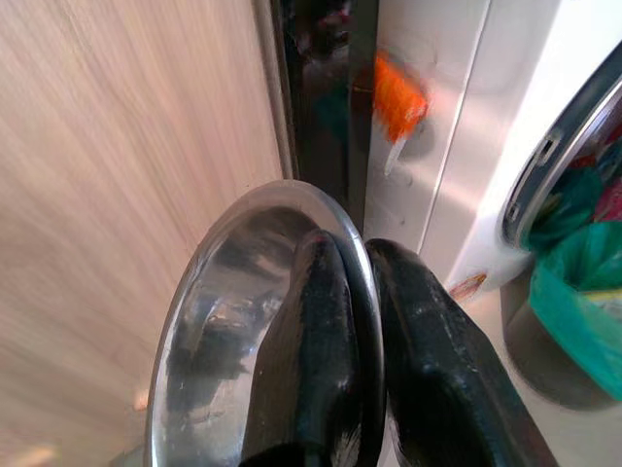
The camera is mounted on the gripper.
> Can you tell me whether the point at (180, 298) or the white appliance near (544, 127) is closer to the camera? Answer in a sentence.
The point at (180, 298) is closer to the camera.
> Can you tell me whether the point at (431, 61) or the point at (55, 55) is closer to the camera? Answer in a sentence.
The point at (55, 55) is closer to the camera.
> Can you tell me whether the point at (535, 121) or the point at (18, 134) is closer to the camera? Answer in a sentence.
The point at (18, 134) is closer to the camera.
> Can you tell me whether the point at (482, 228) or the point at (585, 18) is closer to the camera? Answer in a sentence.
The point at (585, 18) is closer to the camera.
